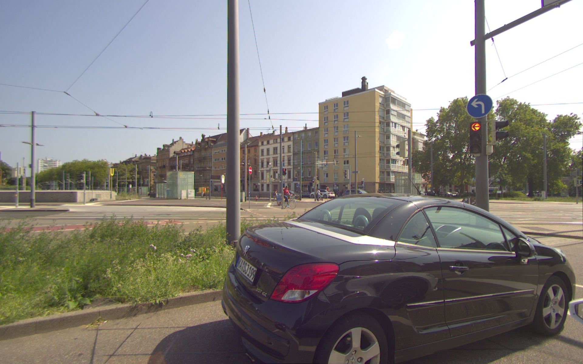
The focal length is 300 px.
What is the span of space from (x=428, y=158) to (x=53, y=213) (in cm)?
6284

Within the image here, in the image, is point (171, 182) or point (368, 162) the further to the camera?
point (368, 162)

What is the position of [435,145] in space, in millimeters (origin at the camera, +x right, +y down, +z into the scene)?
(29398, -7702, 61878)

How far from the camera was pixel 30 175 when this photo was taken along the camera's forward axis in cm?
2294

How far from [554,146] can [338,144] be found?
42.4 metres

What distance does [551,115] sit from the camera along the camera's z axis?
64.2m

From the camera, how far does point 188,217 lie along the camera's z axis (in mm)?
15237

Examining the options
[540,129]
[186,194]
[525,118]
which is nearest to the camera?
[186,194]

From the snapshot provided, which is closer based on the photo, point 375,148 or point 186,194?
point 186,194

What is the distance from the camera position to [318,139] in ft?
248

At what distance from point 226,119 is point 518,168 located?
68.6 m

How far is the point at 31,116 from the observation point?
75.6 ft

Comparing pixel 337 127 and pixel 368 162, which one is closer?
pixel 368 162

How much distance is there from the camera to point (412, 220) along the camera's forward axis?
2.91m

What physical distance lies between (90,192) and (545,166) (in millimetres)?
78538

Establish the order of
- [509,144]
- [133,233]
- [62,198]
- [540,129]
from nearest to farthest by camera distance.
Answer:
1. [133,233]
2. [62,198]
3. [540,129]
4. [509,144]

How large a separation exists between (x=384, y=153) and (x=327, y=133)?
47.7 ft

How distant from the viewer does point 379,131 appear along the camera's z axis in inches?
2644

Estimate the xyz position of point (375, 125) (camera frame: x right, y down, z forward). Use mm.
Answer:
(18021, -12402, 65727)

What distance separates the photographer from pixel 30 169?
22.9 meters

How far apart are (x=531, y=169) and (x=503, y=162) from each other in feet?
41.3

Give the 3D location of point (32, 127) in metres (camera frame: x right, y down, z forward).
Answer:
(-20.12, -4.19, 22.97)

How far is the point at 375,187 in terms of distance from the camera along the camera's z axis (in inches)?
2582
